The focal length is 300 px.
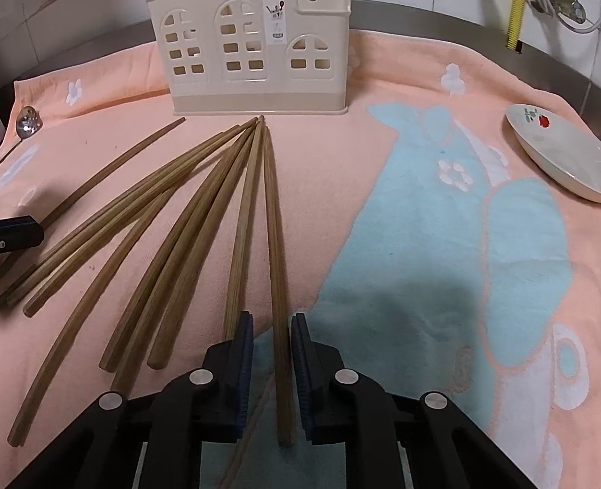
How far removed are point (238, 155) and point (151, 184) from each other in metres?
0.071

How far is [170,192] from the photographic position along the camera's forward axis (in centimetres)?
19.3

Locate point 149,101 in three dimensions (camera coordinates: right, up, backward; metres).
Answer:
(-0.198, 0.194, -0.325)

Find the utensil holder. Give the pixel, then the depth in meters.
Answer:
[255, 50], 0.225 meters

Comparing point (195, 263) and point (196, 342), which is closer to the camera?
point (196, 342)

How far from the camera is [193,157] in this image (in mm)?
219

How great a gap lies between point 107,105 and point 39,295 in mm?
332

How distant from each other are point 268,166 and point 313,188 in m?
0.038

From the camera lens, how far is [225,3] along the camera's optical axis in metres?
0.187

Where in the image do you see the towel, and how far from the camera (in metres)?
(414,266), 0.153 metres

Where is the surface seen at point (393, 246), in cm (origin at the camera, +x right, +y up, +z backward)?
(5.3, -0.1, -16.3)

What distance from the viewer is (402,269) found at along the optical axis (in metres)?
0.152

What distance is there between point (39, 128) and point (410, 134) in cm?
57.1

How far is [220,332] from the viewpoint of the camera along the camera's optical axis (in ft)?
0.421

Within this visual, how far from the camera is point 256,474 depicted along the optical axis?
88 mm

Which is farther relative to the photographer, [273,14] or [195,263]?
[273,14]

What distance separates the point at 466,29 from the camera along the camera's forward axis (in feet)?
0.844

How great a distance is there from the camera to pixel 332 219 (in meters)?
0.177
